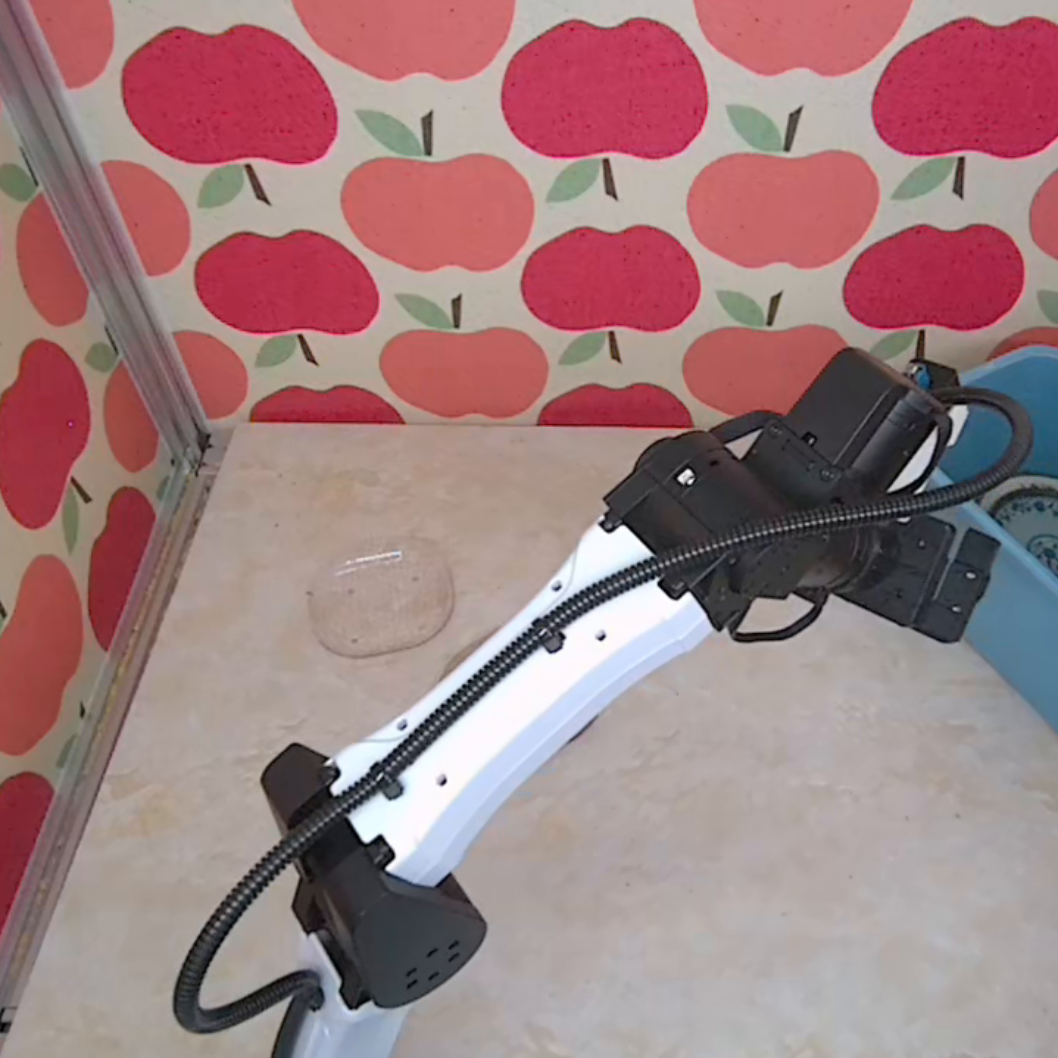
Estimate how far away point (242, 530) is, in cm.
117.3
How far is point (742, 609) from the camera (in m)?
0.514
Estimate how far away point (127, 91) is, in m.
0.961
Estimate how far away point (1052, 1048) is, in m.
0.821
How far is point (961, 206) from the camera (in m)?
1.063
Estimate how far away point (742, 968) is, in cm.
86.0
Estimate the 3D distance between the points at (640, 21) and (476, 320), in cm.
35.5
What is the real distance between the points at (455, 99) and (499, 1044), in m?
0.803
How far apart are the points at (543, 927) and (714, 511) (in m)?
0.534
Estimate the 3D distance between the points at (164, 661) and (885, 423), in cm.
80.9
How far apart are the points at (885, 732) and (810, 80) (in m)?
0.598
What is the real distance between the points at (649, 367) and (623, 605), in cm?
75.7
